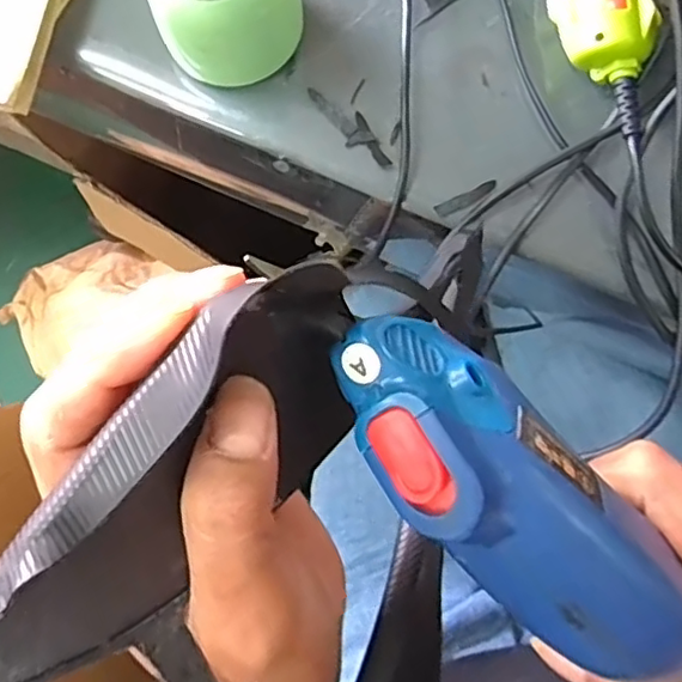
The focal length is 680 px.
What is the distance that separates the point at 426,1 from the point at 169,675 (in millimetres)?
356

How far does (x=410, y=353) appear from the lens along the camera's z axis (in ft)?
0.59

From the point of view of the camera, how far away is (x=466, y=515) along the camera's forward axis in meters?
0.17

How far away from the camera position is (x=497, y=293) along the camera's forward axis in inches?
19.37

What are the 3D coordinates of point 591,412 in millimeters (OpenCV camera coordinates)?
(176, 41, 521)

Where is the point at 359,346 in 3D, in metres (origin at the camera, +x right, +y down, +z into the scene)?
(0.004, -0.001, 0.177)

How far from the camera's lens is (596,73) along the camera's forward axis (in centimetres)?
35.4

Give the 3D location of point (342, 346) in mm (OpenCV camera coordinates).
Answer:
(0, -1, 179)

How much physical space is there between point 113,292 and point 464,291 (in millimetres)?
753

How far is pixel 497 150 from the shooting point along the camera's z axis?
378 millimetres

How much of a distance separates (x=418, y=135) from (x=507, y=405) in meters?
0.23

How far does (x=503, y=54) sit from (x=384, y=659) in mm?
306

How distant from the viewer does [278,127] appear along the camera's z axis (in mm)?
379

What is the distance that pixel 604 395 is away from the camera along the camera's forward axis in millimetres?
517

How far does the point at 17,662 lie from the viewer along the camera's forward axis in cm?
15.6

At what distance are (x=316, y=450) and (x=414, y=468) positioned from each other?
0.108ft

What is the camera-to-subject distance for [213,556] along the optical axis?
0.16m

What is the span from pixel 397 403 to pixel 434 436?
0.01 meters
